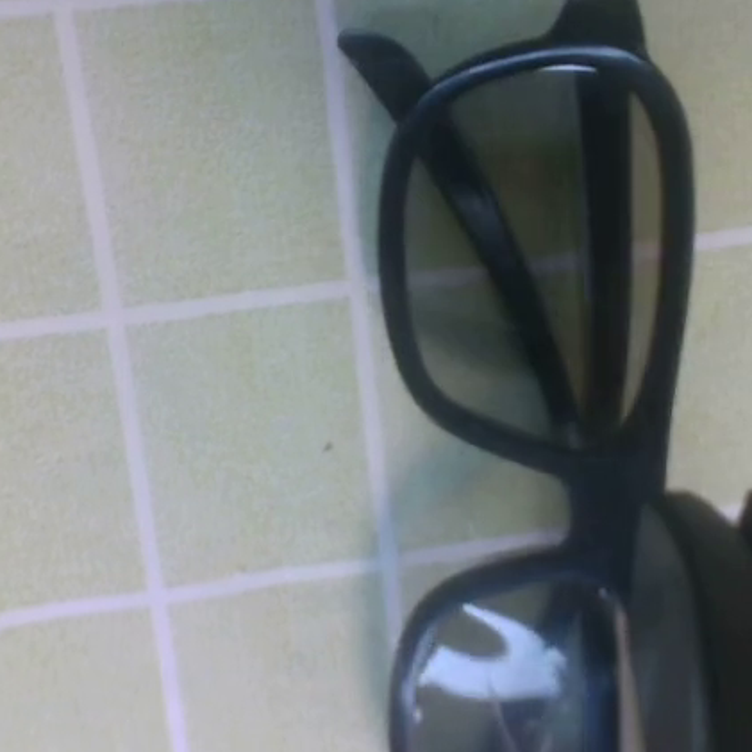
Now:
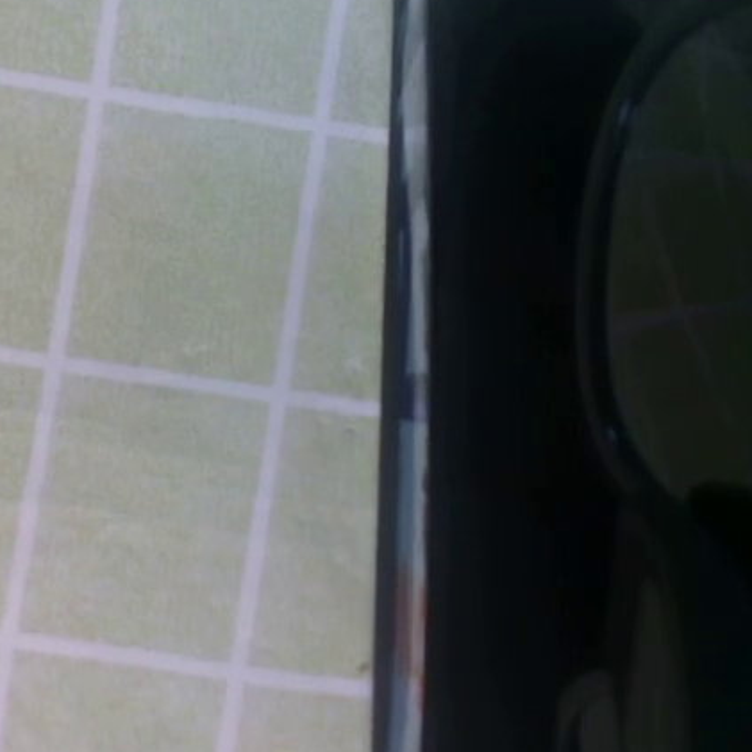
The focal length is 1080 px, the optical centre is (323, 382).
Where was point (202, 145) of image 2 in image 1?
out of view
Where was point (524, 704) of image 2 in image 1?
out of view
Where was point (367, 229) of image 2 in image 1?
out of view
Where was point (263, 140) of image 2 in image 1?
out of view
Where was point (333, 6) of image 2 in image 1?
out of view
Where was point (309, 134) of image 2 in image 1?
out of view
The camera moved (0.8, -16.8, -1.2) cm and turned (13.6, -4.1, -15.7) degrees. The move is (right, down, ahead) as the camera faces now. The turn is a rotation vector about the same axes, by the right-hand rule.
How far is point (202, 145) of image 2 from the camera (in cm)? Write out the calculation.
Same point in image 1: out of view, so can't triangulate
Depth by eye ≈ 20.0 cm
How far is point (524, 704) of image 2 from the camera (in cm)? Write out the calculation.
Same point in image 1: out of view, so can't triangulate
Depth by eye ≈ 14.8 cm
